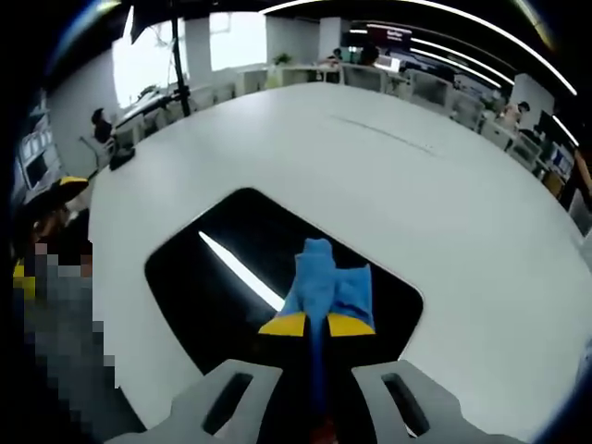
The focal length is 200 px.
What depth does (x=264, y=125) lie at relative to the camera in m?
0.39

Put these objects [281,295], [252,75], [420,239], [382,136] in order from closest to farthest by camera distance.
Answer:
[281,295] < [420,239] < [382,136] < [252,75]

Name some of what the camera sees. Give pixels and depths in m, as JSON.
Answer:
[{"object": "cleaning cloth", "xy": [326, 289], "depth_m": 0.116}]

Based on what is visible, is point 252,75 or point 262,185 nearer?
point 262,185

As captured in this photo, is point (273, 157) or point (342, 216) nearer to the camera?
point (342, 216)

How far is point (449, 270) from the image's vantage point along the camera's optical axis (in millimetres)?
157

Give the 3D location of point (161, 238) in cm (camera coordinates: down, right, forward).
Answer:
(1.3, -16.8, 18.0)

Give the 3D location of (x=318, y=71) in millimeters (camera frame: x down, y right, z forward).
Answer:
(-3483, 255, 3374)

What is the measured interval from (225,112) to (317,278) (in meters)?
0.61

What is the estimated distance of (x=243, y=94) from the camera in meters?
3.61

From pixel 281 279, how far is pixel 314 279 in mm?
38

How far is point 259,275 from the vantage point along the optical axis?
152 millimetres

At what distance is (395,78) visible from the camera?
6.258 ft

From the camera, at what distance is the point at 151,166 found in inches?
11.77

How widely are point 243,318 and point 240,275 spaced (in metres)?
0.04

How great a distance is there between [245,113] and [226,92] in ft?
15.60

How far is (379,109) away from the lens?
52.6cm

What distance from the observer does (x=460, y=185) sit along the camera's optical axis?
25.9 cm
